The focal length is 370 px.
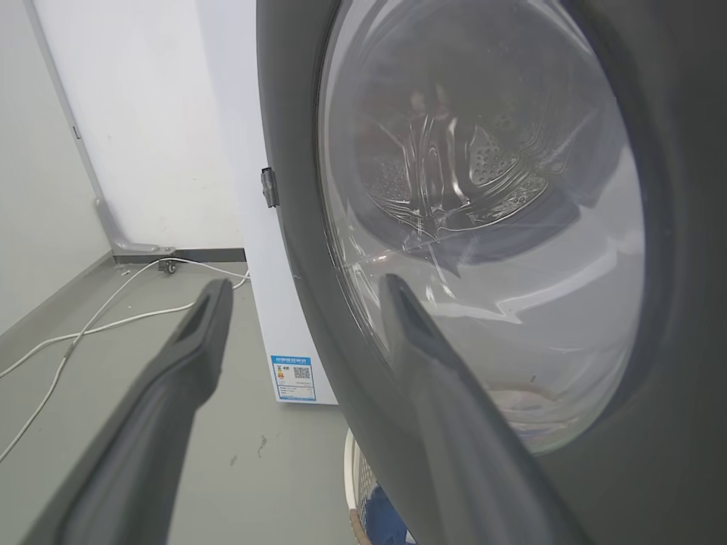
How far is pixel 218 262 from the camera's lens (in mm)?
1214

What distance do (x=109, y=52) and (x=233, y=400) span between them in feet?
3.09

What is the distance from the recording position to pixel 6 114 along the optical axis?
769 millimetres

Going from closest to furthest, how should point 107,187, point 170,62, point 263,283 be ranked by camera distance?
point 263,283 < point 170,62 < point 107,187

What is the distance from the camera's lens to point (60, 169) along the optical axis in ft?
3.08

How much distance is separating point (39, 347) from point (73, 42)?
0.81 meters

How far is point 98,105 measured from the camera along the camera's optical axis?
0.95 meters

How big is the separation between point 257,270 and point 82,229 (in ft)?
2.85

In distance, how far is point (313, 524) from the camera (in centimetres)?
53.0

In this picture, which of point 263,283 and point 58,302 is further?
point 58,302

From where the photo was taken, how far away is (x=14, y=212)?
804 mm

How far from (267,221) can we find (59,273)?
86.3 centimetres

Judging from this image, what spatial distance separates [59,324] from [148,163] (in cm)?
52.7

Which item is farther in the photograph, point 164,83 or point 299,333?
point 164,83

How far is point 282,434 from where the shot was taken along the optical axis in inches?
25.80

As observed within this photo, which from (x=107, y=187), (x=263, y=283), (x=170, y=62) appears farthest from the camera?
(x=107, y=187)

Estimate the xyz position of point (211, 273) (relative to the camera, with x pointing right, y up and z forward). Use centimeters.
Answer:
(-48.5, -0.5, 114.2)

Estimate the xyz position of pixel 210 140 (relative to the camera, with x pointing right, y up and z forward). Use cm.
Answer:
(-42.8, 37.1, 99.1)

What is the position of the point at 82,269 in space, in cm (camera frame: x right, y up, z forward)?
(-85.0, 0.9, 103.0)

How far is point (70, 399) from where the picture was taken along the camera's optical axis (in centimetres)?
72.5

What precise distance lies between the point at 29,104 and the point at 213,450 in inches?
38.21

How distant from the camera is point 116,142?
1.01 m

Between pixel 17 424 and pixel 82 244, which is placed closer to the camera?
pixel 17 424
